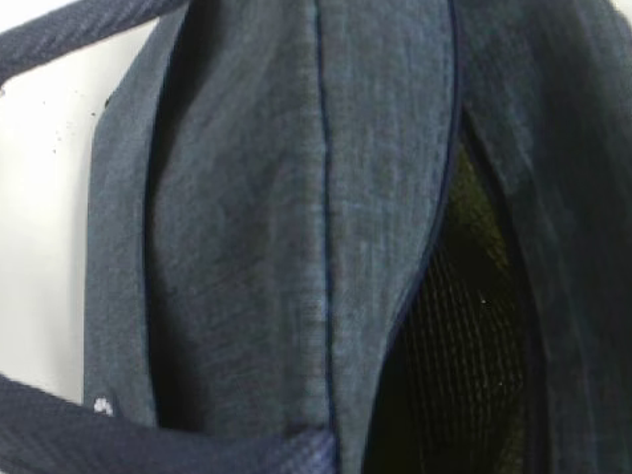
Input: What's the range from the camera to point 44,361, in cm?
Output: About 29.8 cm.
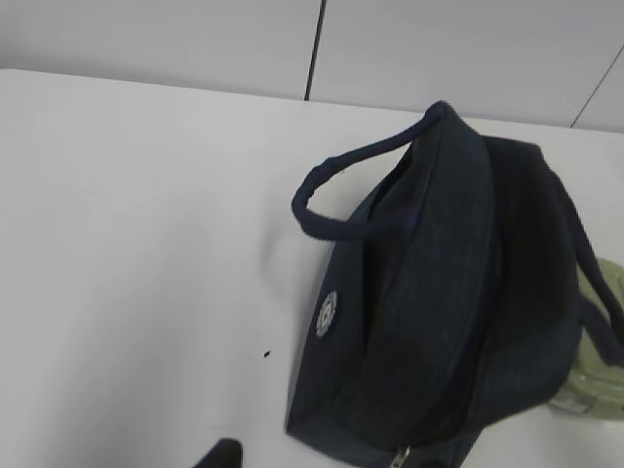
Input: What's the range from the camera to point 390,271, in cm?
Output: About 28.3 cm.
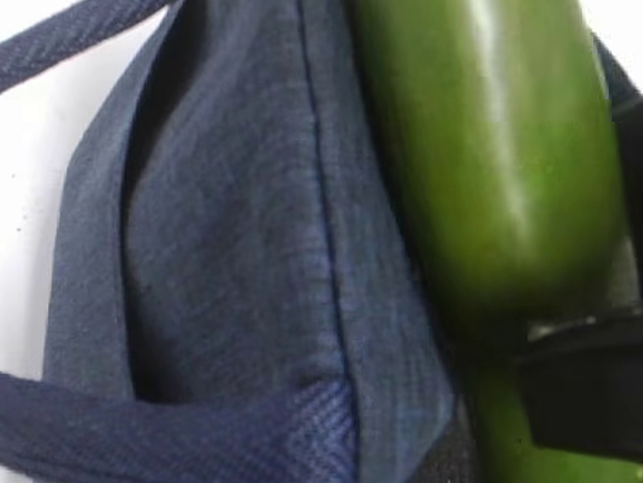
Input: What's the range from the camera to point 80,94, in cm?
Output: About 36.7 cm.
